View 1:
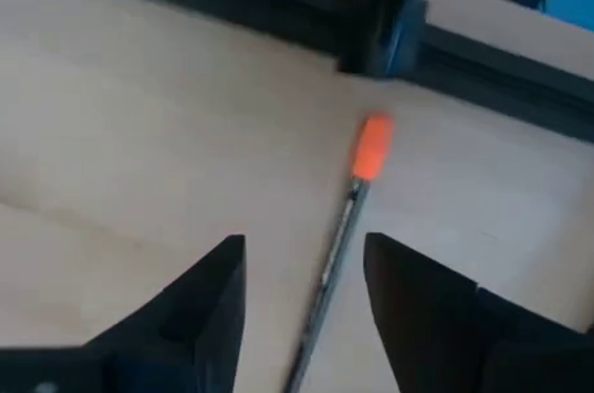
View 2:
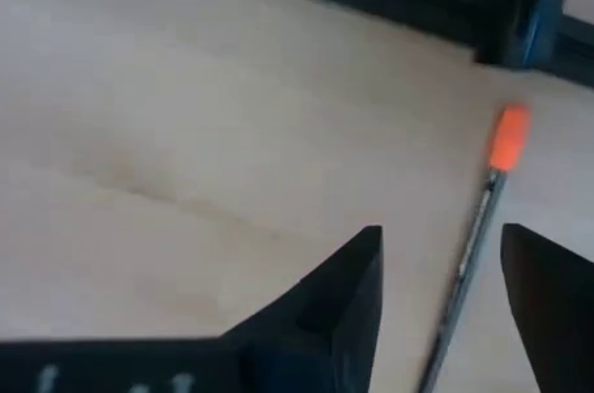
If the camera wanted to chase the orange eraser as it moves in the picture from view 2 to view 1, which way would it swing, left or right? left
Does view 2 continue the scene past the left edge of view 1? yes
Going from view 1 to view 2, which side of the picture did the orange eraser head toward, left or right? right
